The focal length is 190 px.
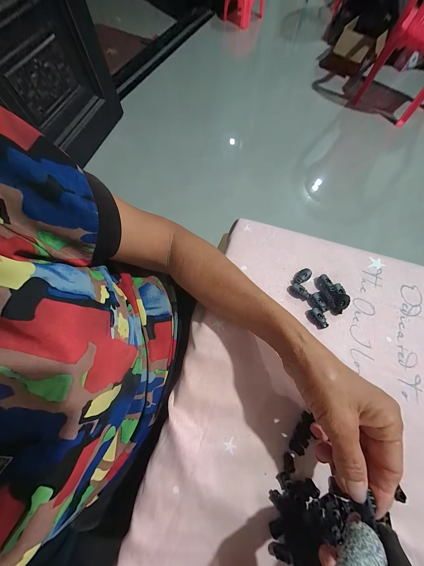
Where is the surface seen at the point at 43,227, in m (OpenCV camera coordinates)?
(-0.134, -0.044, 0.155)

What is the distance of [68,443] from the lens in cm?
14.7

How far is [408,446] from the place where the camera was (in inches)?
8.49

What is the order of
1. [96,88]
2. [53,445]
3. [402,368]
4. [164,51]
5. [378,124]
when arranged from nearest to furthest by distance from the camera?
1. [53,445]
2. [402,368]
3. [96,88]
4. [378,124]
5. [164,51]

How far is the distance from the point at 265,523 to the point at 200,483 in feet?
0.239

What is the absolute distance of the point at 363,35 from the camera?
131.8 centimetres

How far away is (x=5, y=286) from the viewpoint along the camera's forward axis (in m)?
0.122

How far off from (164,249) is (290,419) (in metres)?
0.257

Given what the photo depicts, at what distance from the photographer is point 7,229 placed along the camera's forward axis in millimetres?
136

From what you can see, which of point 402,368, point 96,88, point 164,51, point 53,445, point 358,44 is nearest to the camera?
point 53,445

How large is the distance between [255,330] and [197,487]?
17.0 cm

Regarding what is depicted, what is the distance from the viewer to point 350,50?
1373 millimetres

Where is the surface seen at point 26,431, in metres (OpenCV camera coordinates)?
(-0.130, 0.104, 0.136)

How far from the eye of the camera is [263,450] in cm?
21.7

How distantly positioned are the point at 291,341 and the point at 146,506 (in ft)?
0.726

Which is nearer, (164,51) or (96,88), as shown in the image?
(96,88)

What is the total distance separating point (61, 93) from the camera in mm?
784

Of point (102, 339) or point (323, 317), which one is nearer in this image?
point (102, 339)

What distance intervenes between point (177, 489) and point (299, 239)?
35.5 cm

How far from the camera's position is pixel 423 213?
1285 mm

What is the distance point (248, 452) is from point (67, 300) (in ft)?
0.788

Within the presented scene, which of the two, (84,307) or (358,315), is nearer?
(84,307)

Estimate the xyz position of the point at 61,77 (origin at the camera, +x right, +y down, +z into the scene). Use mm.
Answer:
(-574, -783, 739)
